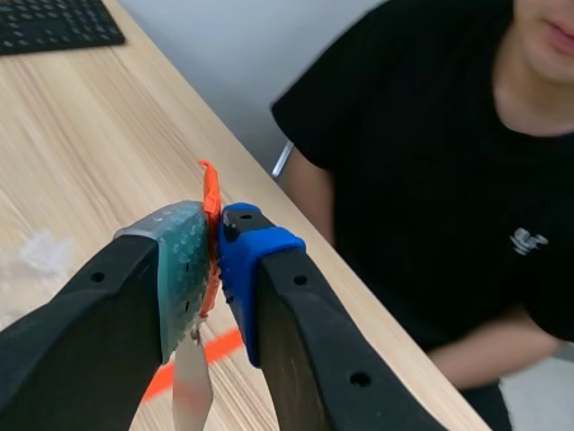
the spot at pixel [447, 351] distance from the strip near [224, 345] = 37.9 centimetres.
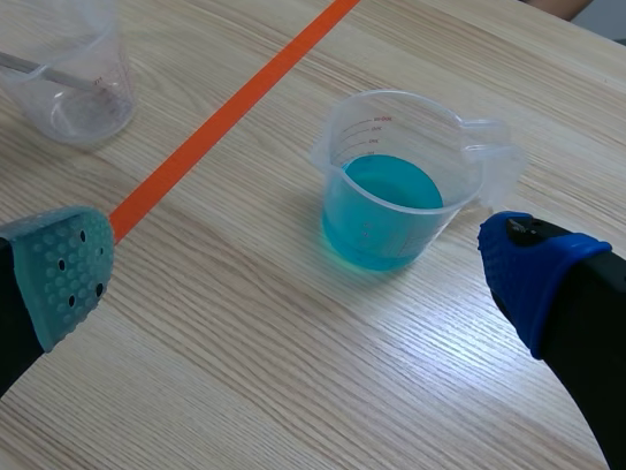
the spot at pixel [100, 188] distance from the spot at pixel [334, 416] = 22.3 centimetres.
